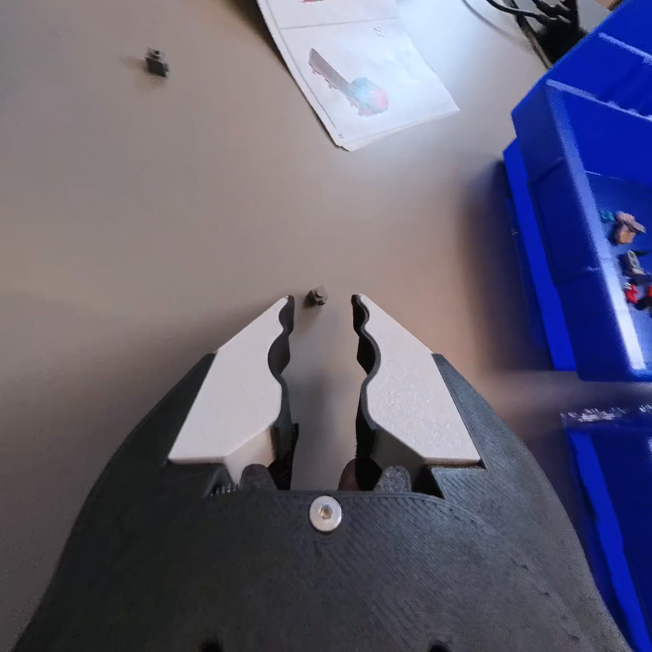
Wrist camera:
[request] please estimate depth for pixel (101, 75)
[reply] about 15.9 centimeters
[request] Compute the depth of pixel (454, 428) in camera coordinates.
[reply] about 7.1 centimeters
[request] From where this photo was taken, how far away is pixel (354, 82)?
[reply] about 21.2 centimeters
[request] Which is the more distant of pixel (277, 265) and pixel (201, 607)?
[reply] pixel (277, 265)
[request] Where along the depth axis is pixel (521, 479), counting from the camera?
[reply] about 6.1 centimeters
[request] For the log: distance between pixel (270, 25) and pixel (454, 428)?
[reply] about 27.9 centimeters
